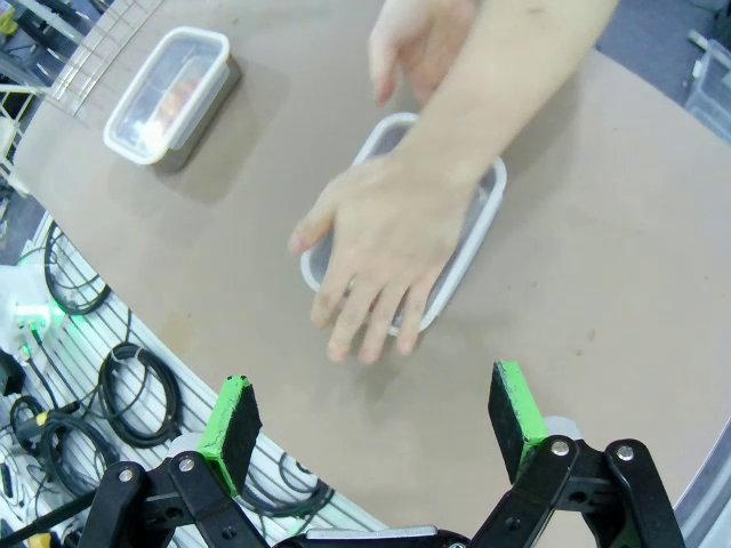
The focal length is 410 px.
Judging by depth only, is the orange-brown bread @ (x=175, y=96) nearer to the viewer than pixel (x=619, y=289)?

no

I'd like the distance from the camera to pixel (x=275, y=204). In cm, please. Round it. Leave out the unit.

45

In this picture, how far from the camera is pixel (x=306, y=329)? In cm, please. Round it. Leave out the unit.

43

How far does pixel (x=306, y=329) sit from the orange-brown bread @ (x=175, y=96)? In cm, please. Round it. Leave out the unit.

34

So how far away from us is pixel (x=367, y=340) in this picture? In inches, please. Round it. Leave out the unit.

14

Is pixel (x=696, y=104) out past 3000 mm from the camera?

no

